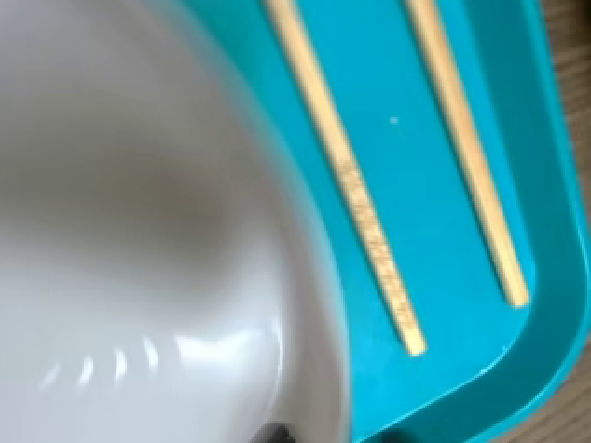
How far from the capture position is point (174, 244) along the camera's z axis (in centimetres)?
16.9

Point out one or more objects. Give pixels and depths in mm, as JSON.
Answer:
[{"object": "round white plate", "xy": [4, 257], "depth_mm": 161}, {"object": "teal plastic tray", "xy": [459, 371], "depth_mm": 212}]

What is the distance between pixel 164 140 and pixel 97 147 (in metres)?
0.017

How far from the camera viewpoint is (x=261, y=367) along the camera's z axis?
18.2 cm

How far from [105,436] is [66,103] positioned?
9.5 centimetres

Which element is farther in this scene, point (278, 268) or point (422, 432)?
point (422, 432)

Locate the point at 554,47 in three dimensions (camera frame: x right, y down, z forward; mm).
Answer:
(82, -55, 187)

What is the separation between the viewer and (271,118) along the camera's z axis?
17.0cm

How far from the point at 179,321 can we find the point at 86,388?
0.106 feet

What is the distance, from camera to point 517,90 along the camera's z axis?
0.177 meters

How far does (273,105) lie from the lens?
16.9 centimetres

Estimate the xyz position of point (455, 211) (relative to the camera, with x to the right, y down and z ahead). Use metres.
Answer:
(0.052, -0.003, 0.193)

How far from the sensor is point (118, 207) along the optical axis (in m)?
0.163

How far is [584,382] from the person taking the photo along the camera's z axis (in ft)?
0.764

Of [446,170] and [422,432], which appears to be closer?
[446,170]

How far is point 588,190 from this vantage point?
206 mm

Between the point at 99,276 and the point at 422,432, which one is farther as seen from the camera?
the point at 422,432

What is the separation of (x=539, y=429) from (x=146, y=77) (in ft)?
0.646
